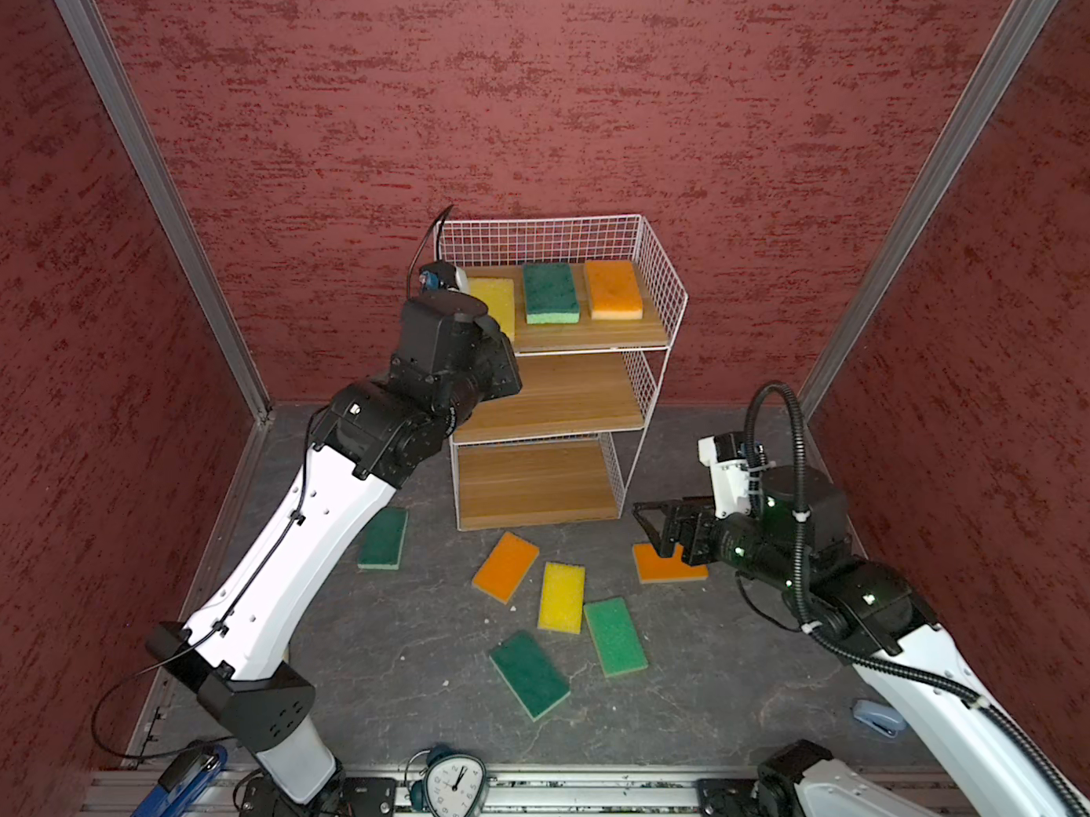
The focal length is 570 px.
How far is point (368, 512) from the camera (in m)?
0.462
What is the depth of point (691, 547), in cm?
61.0
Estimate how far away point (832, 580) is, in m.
0.504
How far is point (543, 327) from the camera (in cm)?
75.5
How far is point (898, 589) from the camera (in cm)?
48.4
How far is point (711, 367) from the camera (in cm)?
118.4
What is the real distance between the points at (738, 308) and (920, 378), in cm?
31.7
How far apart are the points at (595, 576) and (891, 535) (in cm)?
53.6
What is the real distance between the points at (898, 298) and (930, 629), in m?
0.742
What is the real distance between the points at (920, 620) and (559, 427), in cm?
51.1
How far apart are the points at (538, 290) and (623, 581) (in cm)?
50.9
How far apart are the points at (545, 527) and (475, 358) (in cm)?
59.6
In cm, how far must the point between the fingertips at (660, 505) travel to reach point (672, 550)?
9.0
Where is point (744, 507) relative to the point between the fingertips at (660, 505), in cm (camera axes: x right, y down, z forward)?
7.5, -0.3, -7.4
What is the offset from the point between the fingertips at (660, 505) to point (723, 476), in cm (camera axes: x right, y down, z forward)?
4.5, -3.8, -8.8
